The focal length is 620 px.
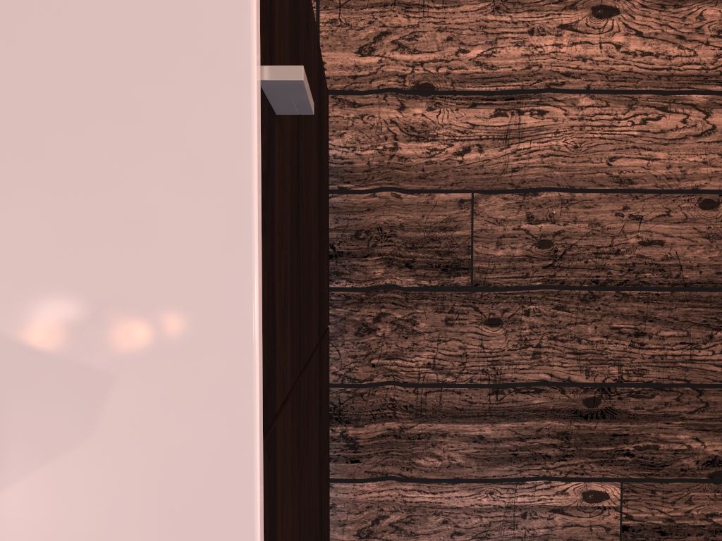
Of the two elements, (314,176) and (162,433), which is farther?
(314,176)

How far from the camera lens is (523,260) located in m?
1.23

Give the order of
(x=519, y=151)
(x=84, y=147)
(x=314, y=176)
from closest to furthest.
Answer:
1. (x=84, y=147)
2. (x=314, y=176)
3. (x=519, y=151)

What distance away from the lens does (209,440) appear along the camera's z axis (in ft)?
0.98

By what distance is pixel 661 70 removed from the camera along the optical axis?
122 centimetres

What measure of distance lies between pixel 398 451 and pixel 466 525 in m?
0.21

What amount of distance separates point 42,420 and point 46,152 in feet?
0.42

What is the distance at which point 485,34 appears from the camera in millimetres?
1228

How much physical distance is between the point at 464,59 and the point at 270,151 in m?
0.99

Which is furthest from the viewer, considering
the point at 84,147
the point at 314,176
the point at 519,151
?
the point at 519,151

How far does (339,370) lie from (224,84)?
0.98m

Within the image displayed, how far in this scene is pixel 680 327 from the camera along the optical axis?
4.06ft

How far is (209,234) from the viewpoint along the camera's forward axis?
29 cm

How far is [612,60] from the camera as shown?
1.22 meters

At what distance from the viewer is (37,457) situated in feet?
0.99

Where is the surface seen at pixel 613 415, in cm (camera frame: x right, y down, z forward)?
(50, 24, 125)

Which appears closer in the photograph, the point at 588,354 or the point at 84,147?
the point at 84,147

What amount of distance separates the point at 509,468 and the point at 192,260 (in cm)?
110

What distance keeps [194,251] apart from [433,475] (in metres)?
1.06

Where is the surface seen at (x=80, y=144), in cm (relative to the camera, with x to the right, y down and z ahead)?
(-13, -7, 29)

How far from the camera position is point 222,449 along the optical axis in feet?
0.98

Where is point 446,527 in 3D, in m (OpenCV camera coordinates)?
(0.17, 0.47, 1.27)
